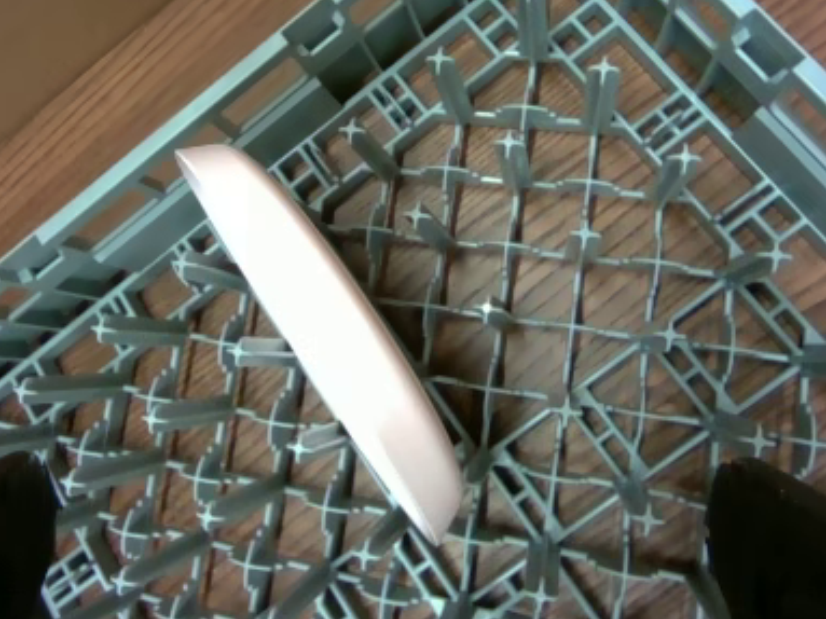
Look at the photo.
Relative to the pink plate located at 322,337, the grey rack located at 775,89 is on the right in the image.
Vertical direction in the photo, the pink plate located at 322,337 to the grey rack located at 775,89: up.
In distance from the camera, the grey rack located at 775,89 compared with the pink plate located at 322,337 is farther.
